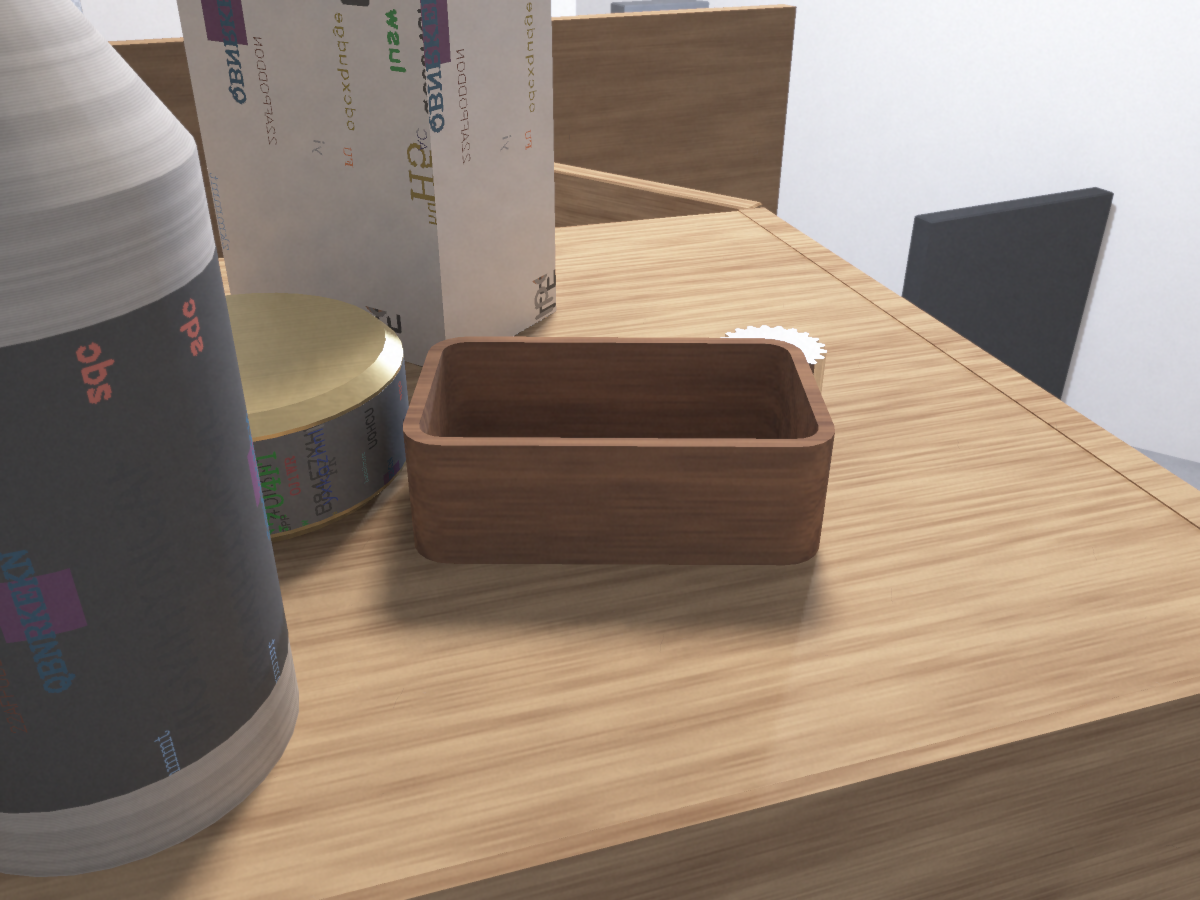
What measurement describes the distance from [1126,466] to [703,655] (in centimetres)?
14.4

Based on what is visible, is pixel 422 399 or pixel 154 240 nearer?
pixel 154 240

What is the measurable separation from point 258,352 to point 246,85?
11.1cm

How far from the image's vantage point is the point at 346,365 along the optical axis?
251 mm

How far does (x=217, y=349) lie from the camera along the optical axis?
153mm

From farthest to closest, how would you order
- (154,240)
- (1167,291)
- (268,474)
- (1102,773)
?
(1167,291), (268,474), (1102,773), (154,240)

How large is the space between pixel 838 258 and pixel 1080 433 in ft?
0.506

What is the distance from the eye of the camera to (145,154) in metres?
0.133

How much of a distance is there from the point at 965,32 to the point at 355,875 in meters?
2.903

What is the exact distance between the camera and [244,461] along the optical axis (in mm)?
165

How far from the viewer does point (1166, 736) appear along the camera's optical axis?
0.207 meters

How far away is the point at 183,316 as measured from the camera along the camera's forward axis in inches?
5.62

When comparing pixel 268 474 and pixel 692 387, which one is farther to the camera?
pixel 692 387

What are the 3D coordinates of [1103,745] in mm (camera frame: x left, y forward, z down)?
(-99, 202, 58)

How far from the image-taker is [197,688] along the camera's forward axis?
16.2 cm

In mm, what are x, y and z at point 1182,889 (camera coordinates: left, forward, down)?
(-138, 243, 104)

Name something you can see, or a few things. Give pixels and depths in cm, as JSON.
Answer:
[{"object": "tray", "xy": [617, 476], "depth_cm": 22.7}]

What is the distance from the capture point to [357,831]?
0.568 feet
